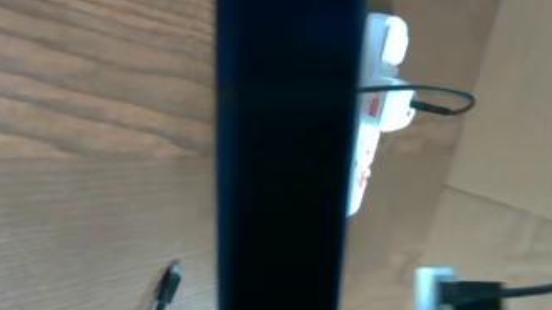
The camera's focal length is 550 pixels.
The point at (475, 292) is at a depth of 13.0 inches.
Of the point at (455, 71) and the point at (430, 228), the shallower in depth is the point at (455, 71).
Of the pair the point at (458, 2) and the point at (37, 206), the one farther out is the point at (458, 2).
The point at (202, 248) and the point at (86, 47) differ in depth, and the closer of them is the point at (86, 47).
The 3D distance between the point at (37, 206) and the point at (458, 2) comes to 24.9 inches.
